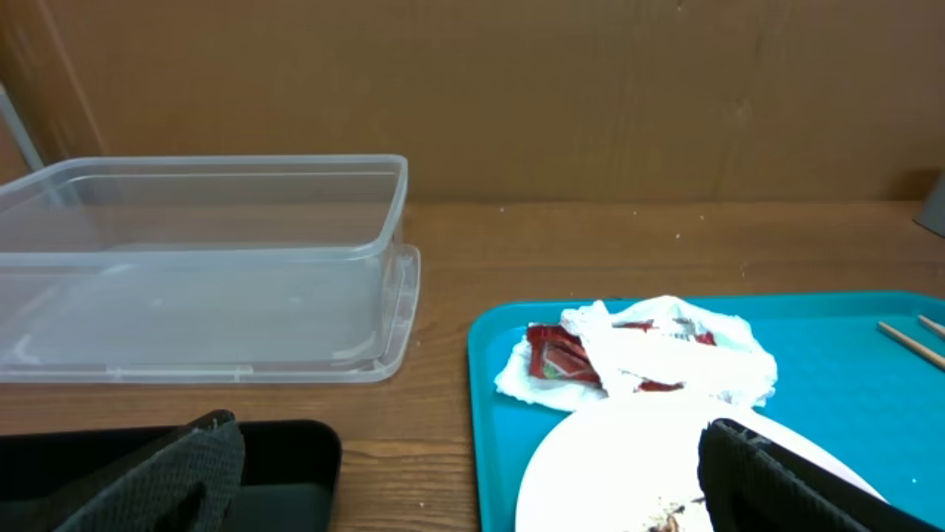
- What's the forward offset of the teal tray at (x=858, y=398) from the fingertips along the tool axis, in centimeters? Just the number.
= 18.0
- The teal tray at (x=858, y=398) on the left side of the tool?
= Nope.
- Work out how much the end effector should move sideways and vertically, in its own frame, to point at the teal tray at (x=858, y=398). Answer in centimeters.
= 26.1 to the right; 14.9 down
